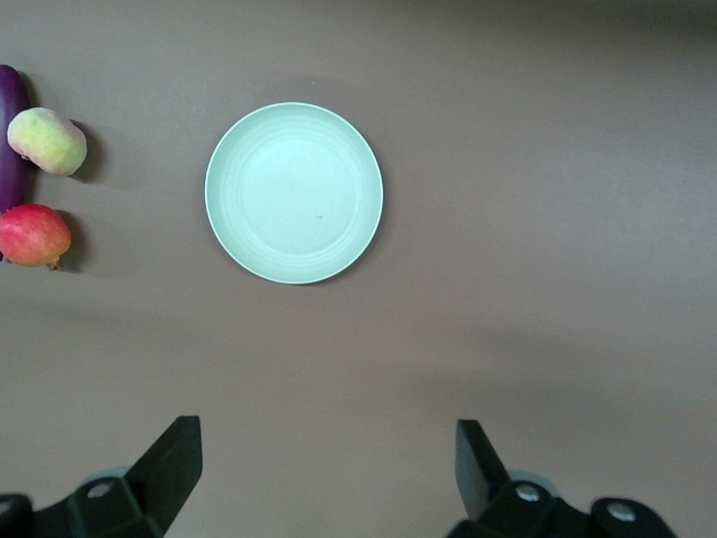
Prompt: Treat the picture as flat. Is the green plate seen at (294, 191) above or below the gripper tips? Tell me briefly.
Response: In the picture, the green plate seen at (294, 191) is above the gripper tips.

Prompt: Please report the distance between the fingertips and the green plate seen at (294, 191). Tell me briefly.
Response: It measures 44.2 centimeters.

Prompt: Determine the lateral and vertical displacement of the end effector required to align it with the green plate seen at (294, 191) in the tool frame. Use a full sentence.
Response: Move the gripper 7.3 centimeters to the left and 11.6 centimeters up.

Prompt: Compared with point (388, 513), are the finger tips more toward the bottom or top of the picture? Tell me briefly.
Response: The finger tips are nearer the top of the picture than point (388, 513).

